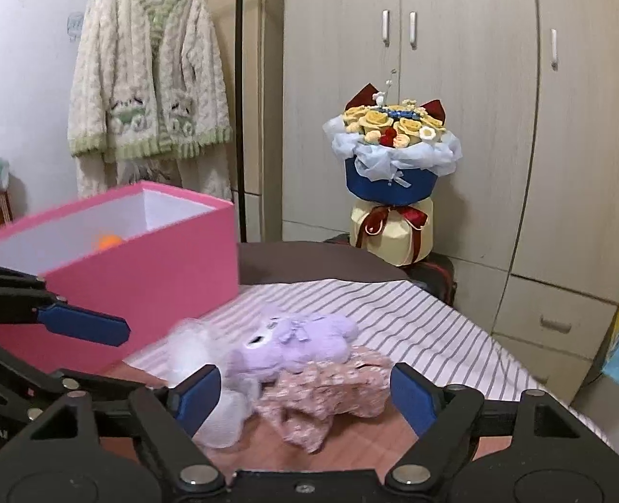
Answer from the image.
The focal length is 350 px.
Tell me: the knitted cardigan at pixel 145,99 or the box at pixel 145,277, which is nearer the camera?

box

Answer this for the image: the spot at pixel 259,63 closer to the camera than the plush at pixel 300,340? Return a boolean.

False

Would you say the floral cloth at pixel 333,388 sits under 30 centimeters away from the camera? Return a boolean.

True

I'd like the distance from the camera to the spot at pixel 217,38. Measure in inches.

44.1

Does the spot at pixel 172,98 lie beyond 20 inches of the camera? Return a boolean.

True

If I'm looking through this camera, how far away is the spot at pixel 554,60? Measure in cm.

61.1

